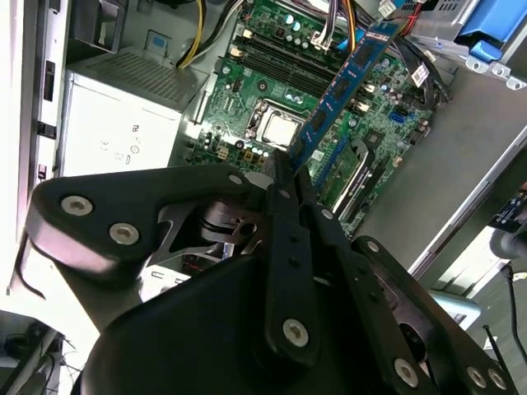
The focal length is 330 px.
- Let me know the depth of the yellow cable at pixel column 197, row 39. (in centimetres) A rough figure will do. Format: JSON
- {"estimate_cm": 32}
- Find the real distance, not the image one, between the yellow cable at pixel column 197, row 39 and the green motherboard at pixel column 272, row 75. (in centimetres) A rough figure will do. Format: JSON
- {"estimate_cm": 8}
